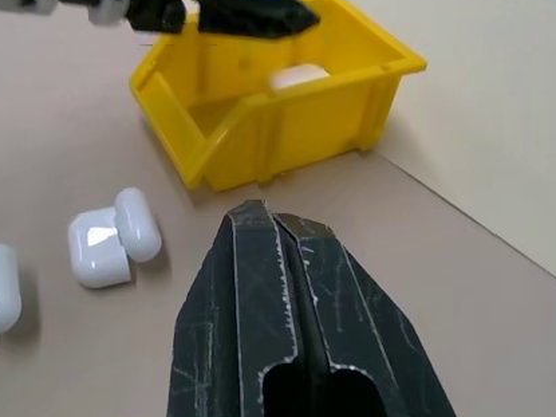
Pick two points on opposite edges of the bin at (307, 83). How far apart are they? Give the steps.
Real span: about 19.9 cm
Opposite edges: (146, 116), (423, 60)
Span in the image = sqrt((423 - 146)^2 + (116 - 60)^2) = 283 px
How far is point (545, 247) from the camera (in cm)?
34.2
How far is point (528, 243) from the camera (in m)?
0.345
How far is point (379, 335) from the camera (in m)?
0.063
